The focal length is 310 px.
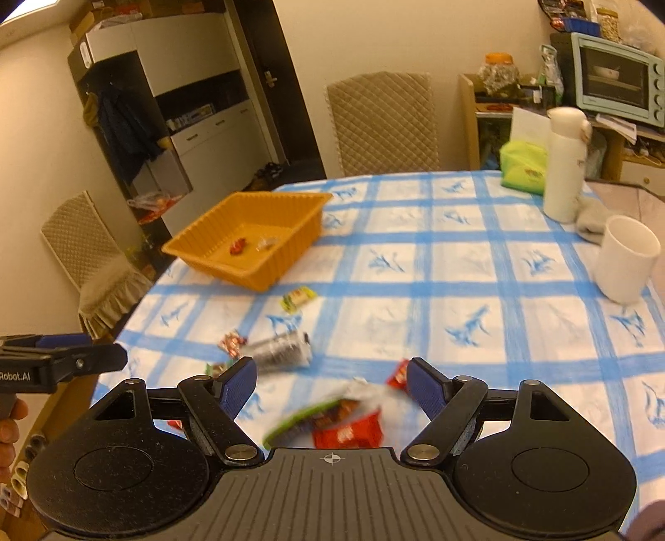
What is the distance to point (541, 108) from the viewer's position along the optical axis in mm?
767

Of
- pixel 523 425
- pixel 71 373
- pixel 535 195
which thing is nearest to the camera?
pixel 523 425

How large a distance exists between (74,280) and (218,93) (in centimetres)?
214.7

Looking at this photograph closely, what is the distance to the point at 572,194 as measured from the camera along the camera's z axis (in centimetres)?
36.1

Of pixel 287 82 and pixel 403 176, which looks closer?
pixel 403 176

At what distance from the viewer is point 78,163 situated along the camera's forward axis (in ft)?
4.986

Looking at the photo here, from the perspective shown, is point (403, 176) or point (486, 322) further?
point (403, 176)

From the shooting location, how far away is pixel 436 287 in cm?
37.4

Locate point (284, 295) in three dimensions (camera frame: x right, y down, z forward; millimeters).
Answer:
(-68, 10, 435)

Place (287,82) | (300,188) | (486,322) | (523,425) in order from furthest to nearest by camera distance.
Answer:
1. (287,82)
2. (300,188)
3. (486,322)
4. (523,425)

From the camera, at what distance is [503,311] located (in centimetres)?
31.8

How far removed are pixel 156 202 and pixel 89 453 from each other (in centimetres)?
255.2

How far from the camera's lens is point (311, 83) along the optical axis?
4.081 feet

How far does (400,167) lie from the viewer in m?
1.201

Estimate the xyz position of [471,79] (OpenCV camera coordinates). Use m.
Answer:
(0.546, -0.816, 0.927)

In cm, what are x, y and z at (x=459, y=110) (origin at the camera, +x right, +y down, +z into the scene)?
(55.3, -77.2, 111.7)

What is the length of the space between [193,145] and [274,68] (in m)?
1.307

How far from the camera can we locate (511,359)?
0.890 ft

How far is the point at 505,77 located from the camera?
0.811m

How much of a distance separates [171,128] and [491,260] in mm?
2696

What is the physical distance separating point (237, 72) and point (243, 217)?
290.5 cm

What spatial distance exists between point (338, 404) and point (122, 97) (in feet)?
8.231

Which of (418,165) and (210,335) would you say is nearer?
(210,335)
